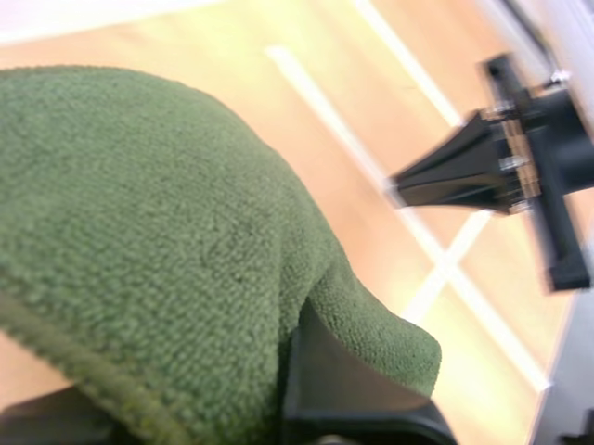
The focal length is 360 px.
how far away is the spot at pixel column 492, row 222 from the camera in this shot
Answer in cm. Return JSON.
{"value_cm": 35.5}

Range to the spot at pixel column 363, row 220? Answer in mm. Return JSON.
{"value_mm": 288}

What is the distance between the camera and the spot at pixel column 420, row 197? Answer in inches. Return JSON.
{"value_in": 10.9}

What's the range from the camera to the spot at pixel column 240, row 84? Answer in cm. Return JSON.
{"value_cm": 28.4}

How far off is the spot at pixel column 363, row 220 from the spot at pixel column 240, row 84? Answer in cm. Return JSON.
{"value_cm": 14.5}

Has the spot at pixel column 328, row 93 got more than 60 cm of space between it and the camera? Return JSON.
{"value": false}

